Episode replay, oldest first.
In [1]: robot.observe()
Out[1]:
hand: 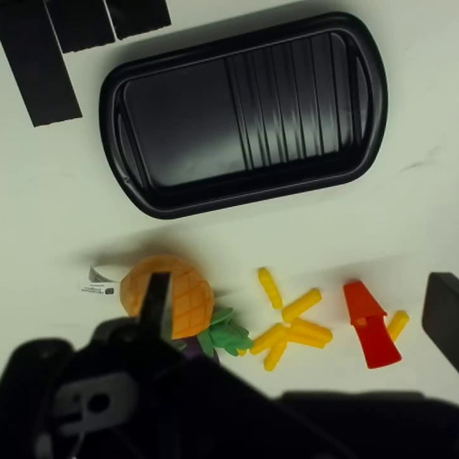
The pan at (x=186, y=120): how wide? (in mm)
around 152 millimetres
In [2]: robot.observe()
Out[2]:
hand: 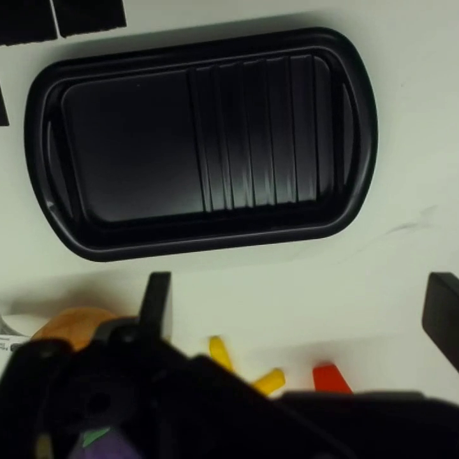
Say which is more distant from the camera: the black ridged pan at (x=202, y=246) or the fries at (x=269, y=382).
the fries
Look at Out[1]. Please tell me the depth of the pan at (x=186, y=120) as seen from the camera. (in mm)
around 447 millimetres
